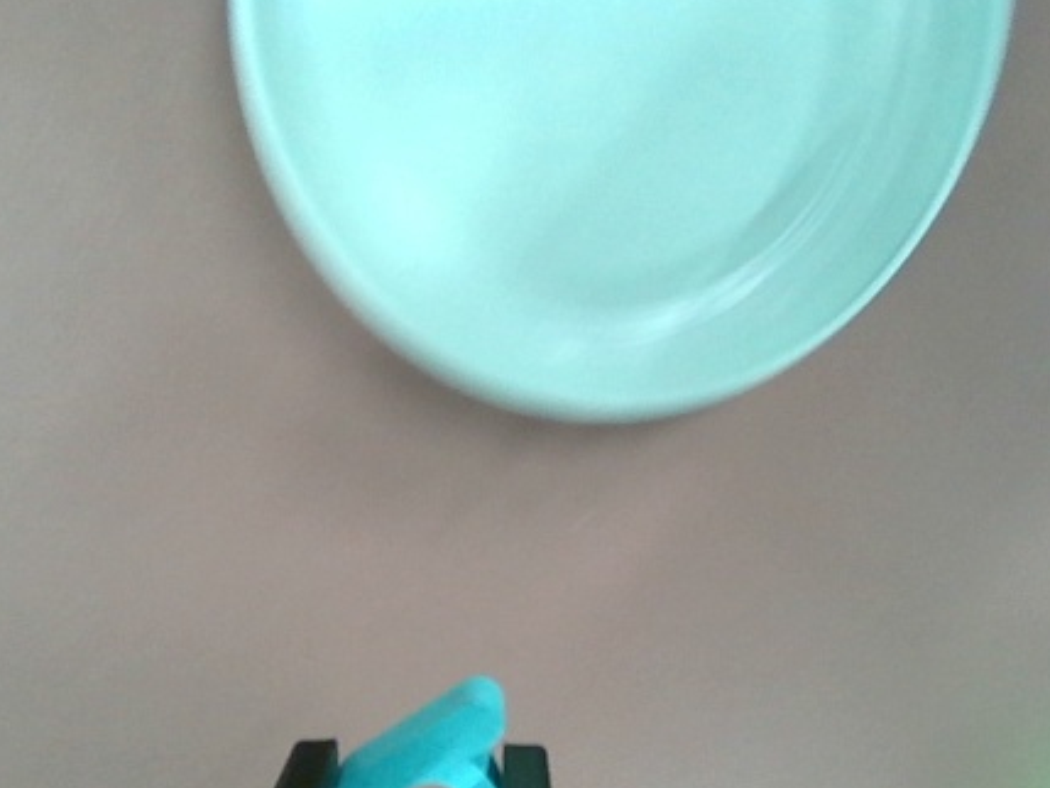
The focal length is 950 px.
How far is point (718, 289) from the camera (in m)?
0.27
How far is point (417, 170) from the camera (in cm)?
24.4
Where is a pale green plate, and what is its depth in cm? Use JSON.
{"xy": [608, 133], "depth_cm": 25.5}
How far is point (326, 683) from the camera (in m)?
0.30
